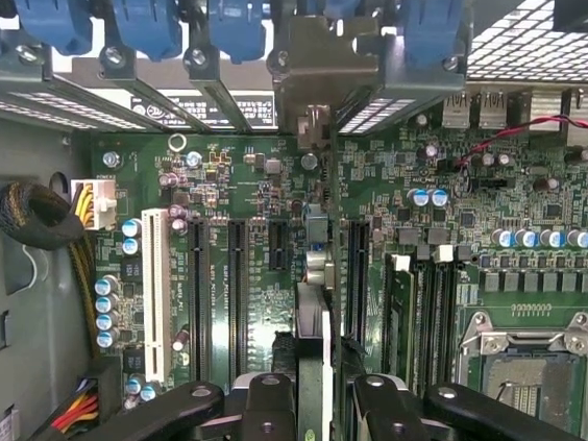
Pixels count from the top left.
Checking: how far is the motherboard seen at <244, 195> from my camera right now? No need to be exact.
0.21 meters

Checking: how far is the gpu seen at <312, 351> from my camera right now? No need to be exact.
0.13 meters

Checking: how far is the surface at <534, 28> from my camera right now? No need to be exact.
0.11 meters

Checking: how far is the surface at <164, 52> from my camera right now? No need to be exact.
0.09 meters

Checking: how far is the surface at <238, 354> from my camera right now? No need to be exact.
0.22 meters

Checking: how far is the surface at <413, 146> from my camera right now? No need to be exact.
0.21 meters

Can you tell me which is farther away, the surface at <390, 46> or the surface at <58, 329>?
the surface at <58, 329>

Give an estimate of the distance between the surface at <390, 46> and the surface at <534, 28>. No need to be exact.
0.05 meters

